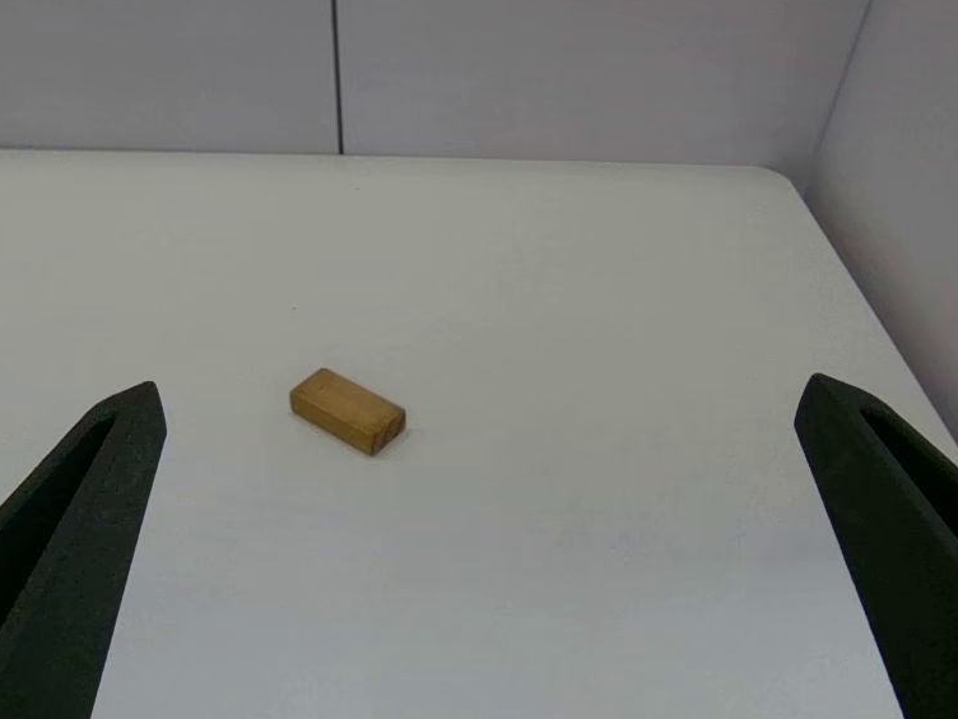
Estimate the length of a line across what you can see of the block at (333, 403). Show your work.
Actual span ≈ 6.0 cm
Edges: (298, 385), (395, 436)
Span in the image = sqrt((395 - 298)^2 + (436 - 385)^2) = 110 px
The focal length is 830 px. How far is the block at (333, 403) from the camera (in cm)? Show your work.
Depth = focal length * actual span / span in the image = 830 * 6.0 / 110 = 45.3 cm
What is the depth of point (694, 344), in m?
0.507
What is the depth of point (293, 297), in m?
0.544
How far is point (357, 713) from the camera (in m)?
0.323
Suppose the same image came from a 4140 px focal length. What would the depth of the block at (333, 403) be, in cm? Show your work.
Depth = focal length * actual span / span in the image = 4140 * 6.0 / 110 = 225.8 cm
